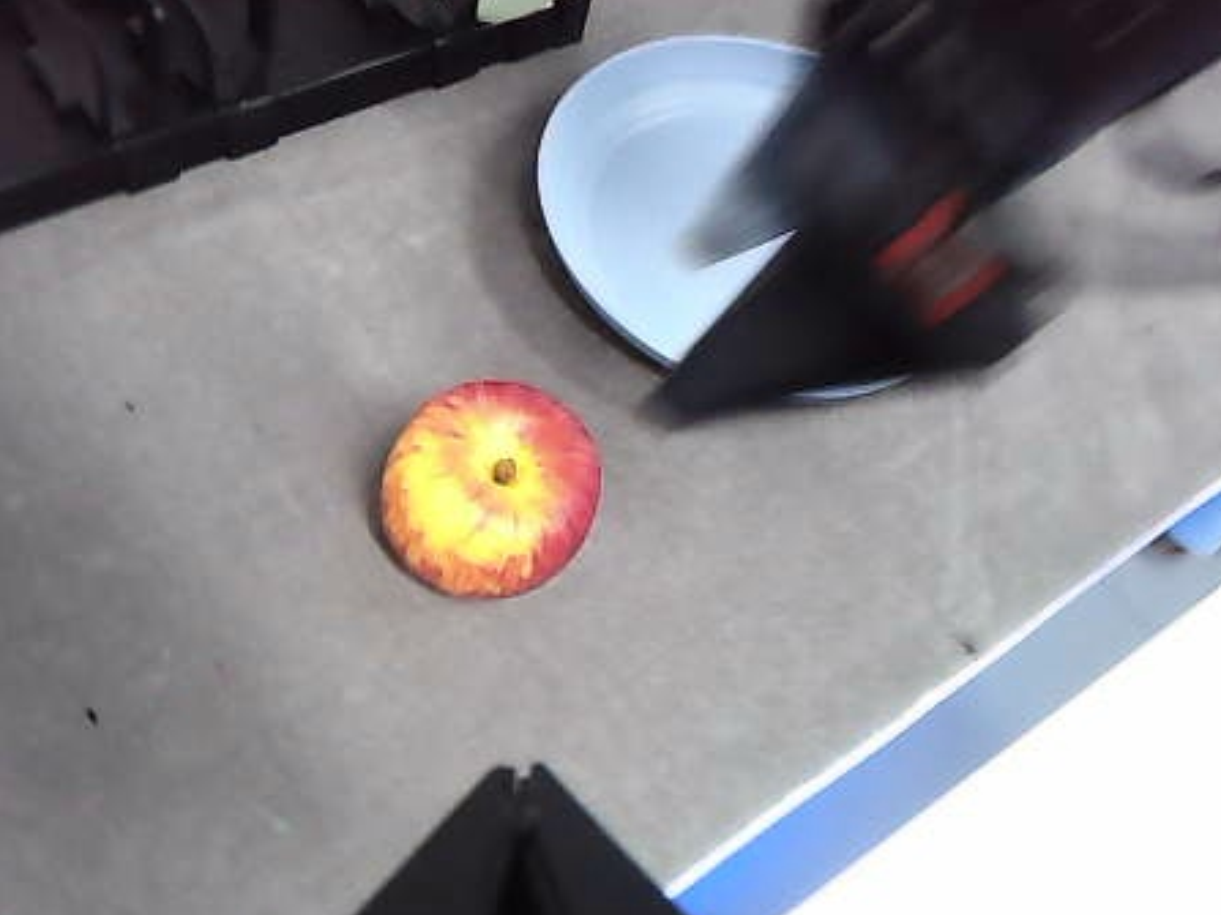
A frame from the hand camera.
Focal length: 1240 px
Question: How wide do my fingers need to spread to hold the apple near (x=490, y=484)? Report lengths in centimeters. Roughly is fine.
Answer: 8 cm

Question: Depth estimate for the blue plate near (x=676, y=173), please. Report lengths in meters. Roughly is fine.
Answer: 0.56 m

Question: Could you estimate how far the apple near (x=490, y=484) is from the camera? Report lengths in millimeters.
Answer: 435 mm

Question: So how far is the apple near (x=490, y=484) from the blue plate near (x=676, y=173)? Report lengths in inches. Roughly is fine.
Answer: 8 in

